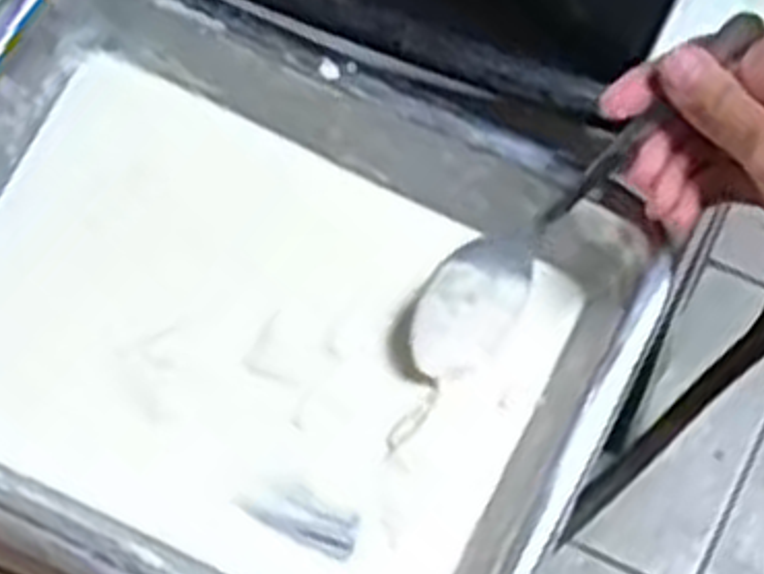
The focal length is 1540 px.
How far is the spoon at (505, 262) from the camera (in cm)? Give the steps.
Edge pixels: (746, 12), (431, 381)
True size across the view ~ 18.0 cm
Size in the image = sqrt((746 - 431)**2 + (381 - 12)**2) = 485 px
Depth = focal length * true size / size in the image = 1540 * 18.0 / 485 = 57.2 cm
